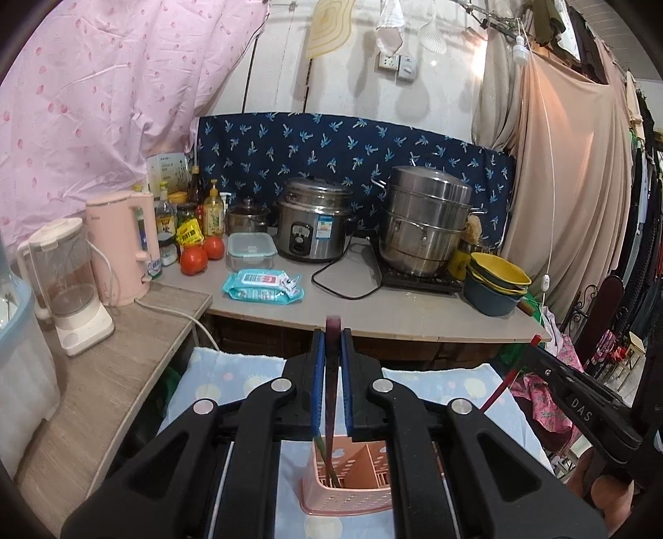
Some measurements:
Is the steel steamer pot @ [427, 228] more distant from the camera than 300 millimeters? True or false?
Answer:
true
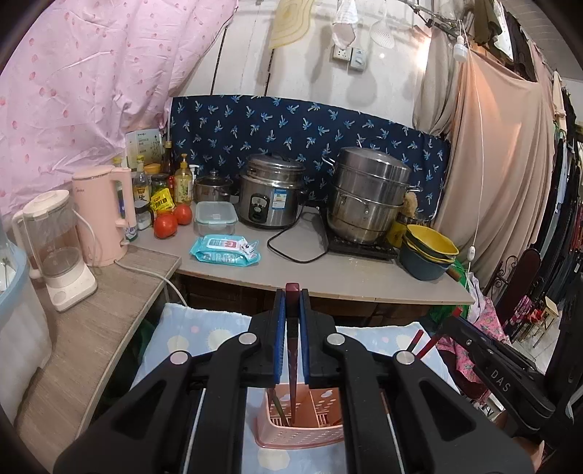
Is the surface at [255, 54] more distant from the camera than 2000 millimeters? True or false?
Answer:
false
